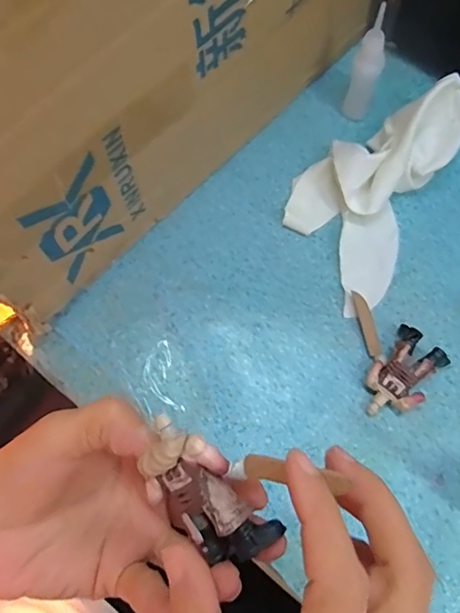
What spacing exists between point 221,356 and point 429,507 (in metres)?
0.16

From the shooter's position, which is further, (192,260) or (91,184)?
(192,260)

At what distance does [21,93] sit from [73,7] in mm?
38

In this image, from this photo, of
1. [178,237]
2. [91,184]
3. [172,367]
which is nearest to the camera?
[91,184]

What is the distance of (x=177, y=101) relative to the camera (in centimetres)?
28.6

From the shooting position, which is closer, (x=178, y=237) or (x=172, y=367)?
(x=172, y=367)

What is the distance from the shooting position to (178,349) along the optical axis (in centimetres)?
33.5

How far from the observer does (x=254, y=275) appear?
35.5cm

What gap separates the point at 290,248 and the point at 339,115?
0.421 feet

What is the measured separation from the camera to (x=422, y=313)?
0.34m

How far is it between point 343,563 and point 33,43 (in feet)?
0.68

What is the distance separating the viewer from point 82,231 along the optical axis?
300 mm

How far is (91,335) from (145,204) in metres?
0.10

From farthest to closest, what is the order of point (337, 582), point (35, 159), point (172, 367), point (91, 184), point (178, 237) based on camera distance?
point (178, 237), point (172, 367), point (91, 184), point (35, 159), point (337, 582)

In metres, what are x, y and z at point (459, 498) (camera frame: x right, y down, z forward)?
(0.140, 0.117, 0.295)

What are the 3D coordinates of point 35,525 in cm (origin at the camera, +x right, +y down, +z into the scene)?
(-8.1, 9.2, 21.2)

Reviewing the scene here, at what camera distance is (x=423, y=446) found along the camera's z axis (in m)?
0.31

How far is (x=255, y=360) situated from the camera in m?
0.33

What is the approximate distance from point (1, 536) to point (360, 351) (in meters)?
0.23

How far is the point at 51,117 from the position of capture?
0.732ft

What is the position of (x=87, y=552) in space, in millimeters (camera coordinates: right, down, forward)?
(-60, 104, 212)

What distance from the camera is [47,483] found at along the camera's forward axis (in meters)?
0.20

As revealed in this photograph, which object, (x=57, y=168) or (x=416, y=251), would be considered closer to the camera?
(x=57, y=168)
